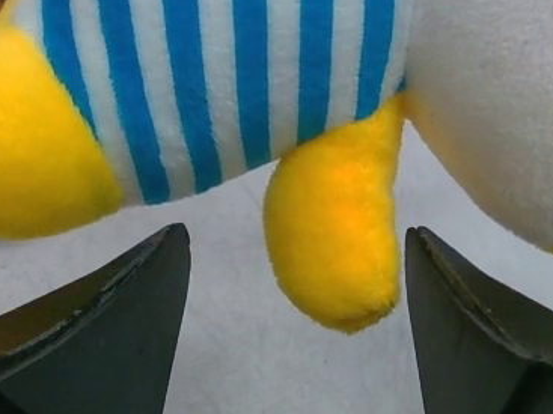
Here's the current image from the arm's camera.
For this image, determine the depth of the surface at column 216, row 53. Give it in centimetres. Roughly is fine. 10 cm
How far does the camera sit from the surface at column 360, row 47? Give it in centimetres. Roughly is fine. 11 cm
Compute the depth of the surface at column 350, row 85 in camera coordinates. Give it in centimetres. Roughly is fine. 11 cm
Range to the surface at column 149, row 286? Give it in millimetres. 118 mm
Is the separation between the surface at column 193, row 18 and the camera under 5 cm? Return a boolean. False
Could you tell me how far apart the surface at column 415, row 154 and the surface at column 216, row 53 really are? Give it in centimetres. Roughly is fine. 61 cm
